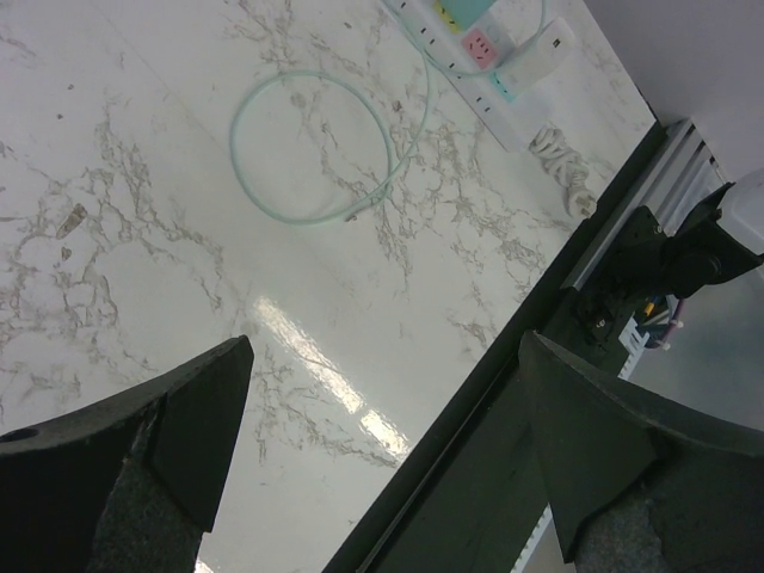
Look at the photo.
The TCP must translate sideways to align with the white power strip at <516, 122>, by 13 cm right.
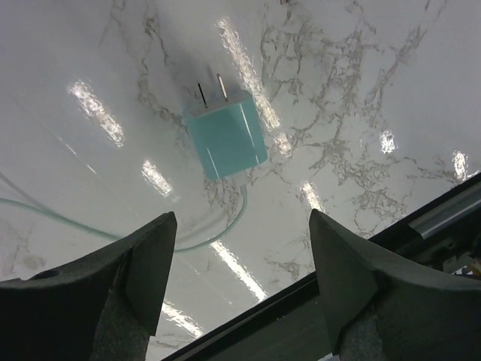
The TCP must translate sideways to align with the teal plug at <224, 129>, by 1 cm left.
